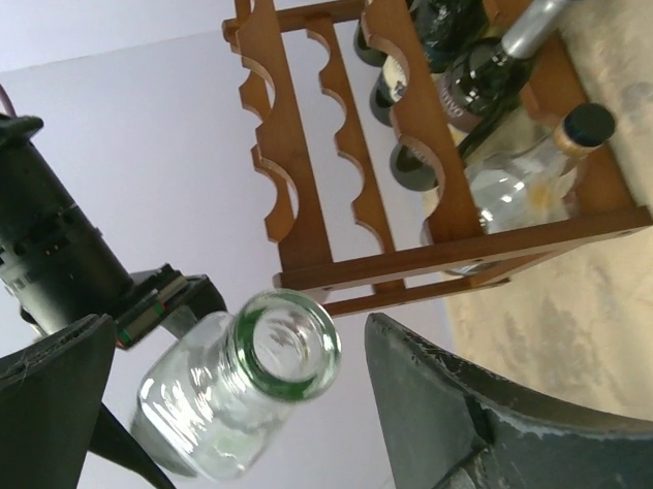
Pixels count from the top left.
[request] Compute the distance along the gripper's forward axis from the finger tips to the wine rack at x=612, y=217.
[reply] About 143 mm.
[request] What's the spacing between the jaw tips and the black cap at x=588, y=124?
[reply] About 278 mm.
[request] Let me know the depth of the dark labelled bottle at x=451, y=17.
[reply] About 417 mm.
[request] Where does the dark labelled bottle at x=451, y=17 sit laterally compared with the fingertips?
[reply] 187 mm to the right.
[request] Compared with the jaws, is the wine rack at x=612, y=217 on the left or the right?
[reply] Right.
